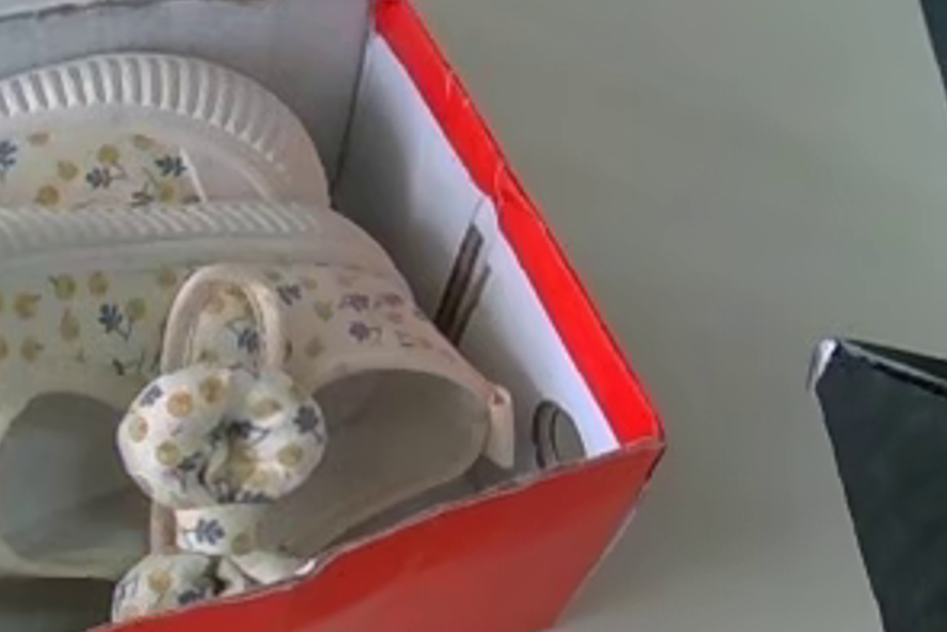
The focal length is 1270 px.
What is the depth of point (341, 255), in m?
0.27
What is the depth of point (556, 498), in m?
0.22
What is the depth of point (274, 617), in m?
0.21
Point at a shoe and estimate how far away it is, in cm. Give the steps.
Location: (59, 306)
Opposite edges: (74, 214), (88, 576)
Apparent span = sqrt((88 - 74)^2 + (576 - 214)^2) = 362 px
Physical span ≈ 6.8 cm
Distance = focal length * physical span / apparent span = 1270 * 6.8 / 362 = 23.9 cm
